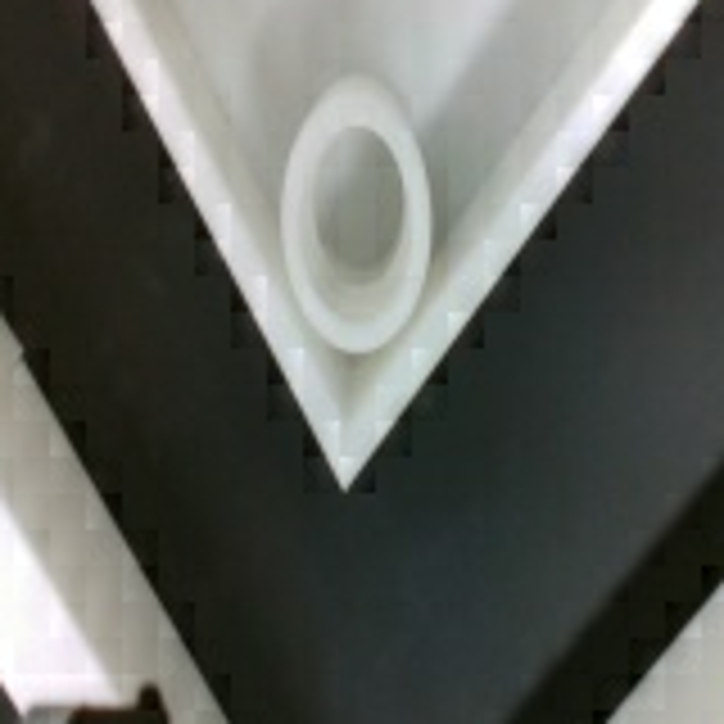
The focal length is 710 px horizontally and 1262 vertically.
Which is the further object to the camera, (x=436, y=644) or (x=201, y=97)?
(x=436, y=644)

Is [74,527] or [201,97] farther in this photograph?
[74,527]

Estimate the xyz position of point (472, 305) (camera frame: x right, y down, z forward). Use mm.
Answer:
(24, -7, 151)

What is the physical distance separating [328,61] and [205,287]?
0.148 ft

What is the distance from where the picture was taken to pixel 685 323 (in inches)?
7.21

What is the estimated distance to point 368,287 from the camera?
16.6 centimetres

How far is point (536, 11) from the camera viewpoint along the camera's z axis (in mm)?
172

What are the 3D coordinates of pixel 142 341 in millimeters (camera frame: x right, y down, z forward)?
(-56, -3, 189)

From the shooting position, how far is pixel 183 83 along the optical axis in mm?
155

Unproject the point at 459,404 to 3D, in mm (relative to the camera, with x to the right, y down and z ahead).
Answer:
(26, 6, 189)

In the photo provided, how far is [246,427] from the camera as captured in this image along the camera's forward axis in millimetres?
192

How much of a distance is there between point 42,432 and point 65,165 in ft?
0.125

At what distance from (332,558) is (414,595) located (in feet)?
0.077

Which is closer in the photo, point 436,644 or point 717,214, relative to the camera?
point 717,214

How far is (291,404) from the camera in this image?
19.0cm

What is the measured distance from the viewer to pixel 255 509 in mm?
195

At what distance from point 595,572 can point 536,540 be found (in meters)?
0.018

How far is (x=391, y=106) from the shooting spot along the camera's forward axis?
14.8 cm

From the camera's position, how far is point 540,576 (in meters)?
0.196

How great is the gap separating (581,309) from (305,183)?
7.7 centimetres

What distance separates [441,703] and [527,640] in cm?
2.7
